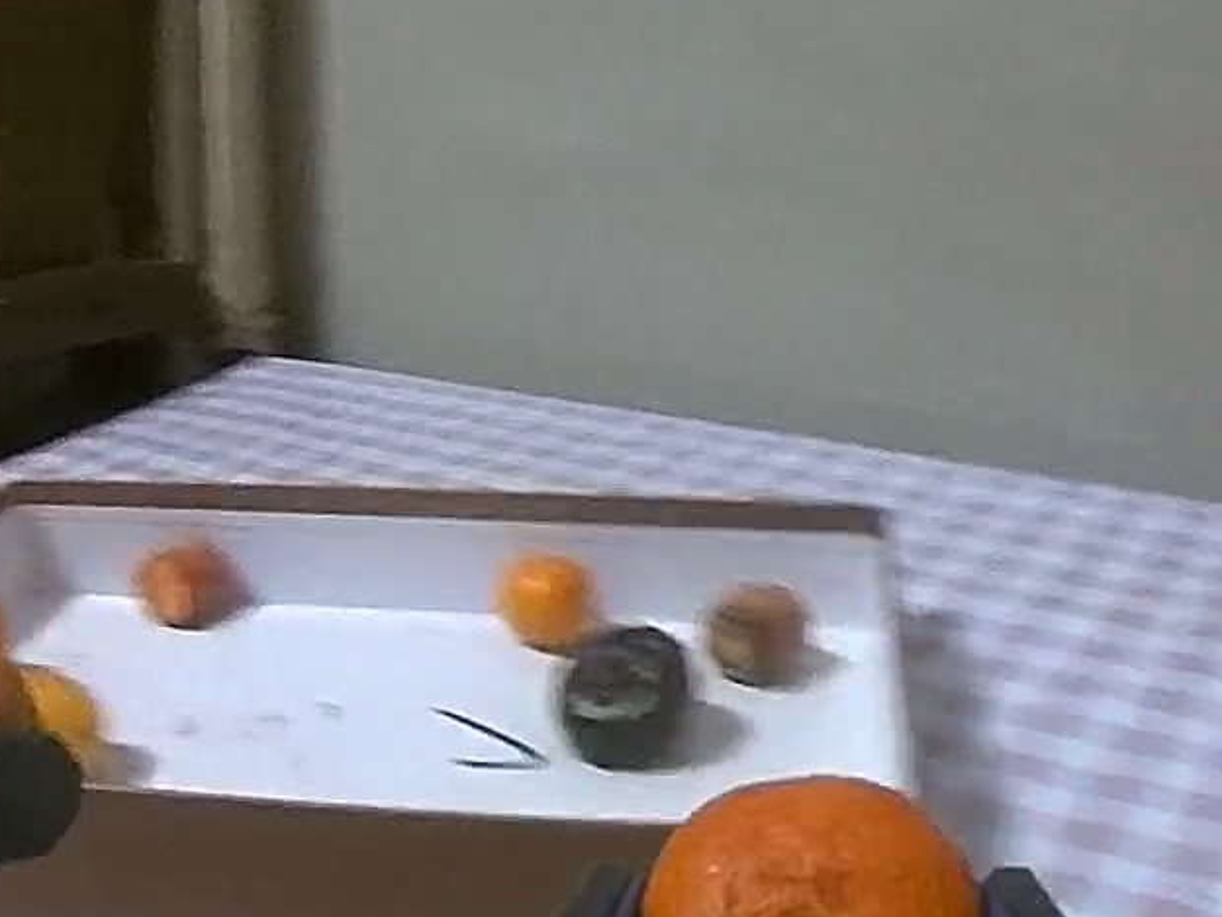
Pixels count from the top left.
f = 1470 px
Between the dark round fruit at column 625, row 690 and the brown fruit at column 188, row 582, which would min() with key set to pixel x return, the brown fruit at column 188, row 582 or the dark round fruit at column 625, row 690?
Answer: The brown fruit
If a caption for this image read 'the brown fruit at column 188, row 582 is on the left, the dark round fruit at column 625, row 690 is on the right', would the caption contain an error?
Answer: No
